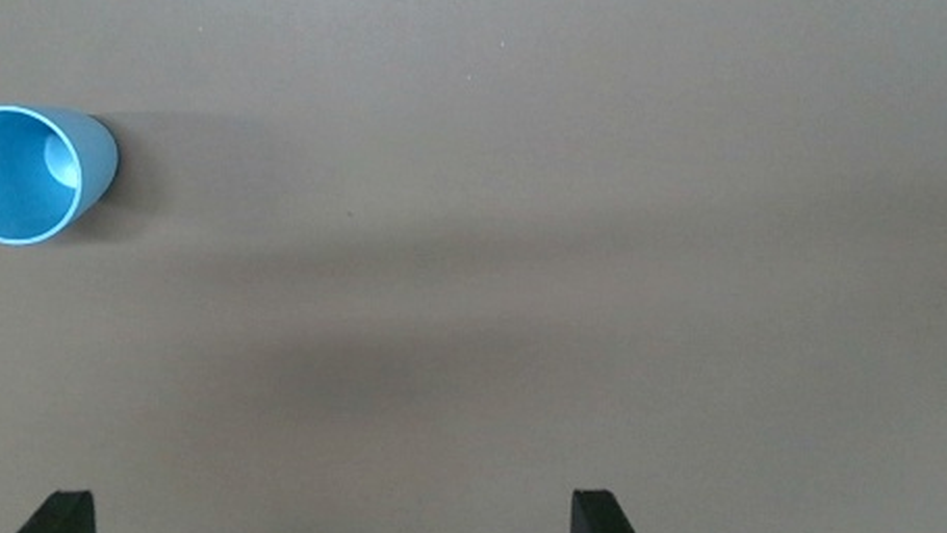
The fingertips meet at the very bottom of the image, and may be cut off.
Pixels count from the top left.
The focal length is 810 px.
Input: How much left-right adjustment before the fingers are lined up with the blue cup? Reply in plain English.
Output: Looks like 22.5cm to the left.
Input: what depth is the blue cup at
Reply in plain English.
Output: Looks like 52.4cm.
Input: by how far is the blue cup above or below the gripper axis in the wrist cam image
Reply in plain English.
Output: Target offset 5.1cm up.
